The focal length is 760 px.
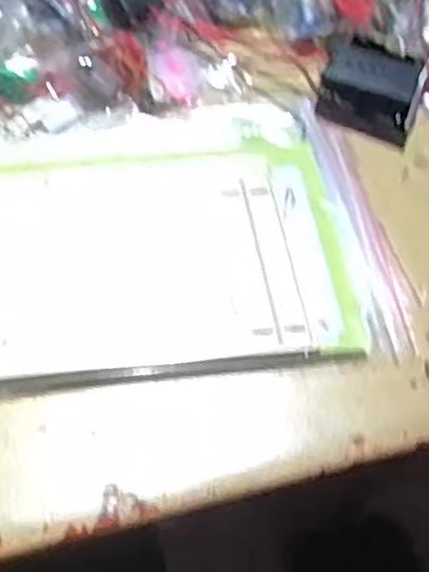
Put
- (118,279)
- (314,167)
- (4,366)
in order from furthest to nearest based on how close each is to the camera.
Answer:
(314,167) → (118,279) → (4,366)

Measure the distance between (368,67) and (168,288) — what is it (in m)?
0.197

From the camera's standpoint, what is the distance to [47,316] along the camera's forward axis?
390 millimetres

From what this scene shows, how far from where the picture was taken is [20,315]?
387mm

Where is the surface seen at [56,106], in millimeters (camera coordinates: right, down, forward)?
(-99, -112, 469)

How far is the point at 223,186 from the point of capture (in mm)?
446

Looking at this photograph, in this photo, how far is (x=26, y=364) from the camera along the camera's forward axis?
14.59 inches

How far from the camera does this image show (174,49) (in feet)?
1.598

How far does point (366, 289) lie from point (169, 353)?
0.115 meters

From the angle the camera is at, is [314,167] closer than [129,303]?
No

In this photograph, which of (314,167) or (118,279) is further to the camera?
(314,167)

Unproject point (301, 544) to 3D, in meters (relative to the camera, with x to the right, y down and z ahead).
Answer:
(0.111, 0.336, 1.005)

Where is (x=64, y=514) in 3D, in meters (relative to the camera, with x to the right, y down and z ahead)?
(-0.069, 0.105, 0.343)

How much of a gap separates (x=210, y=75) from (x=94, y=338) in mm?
203

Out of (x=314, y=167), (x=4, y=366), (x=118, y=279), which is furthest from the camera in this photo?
(x=314, y=167)

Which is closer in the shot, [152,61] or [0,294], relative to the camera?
[0,294]

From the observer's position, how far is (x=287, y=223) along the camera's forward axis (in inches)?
17.13

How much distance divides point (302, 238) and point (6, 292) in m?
0.165

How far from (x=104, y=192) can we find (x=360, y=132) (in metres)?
0.164

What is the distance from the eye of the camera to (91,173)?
0.445 m

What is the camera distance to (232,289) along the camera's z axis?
41.2 centimetres

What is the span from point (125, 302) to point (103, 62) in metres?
0.159

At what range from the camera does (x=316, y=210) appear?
0.445m
